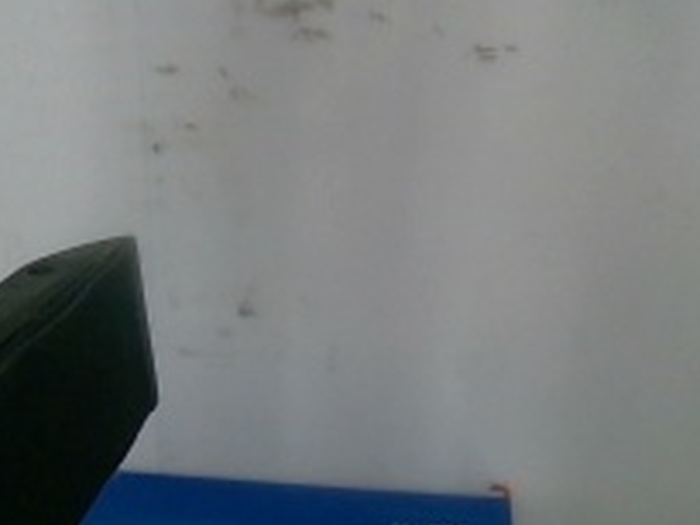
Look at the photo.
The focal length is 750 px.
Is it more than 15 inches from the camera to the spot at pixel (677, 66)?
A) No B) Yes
A)

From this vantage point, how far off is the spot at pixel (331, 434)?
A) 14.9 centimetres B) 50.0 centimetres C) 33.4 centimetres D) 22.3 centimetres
C)

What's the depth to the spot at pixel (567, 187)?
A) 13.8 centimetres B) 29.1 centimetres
B)

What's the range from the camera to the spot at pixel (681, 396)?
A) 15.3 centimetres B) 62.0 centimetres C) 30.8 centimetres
C)

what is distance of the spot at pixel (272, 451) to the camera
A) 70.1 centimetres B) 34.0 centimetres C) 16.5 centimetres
B)

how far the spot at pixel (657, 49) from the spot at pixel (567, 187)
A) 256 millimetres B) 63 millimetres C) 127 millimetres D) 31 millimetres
B)

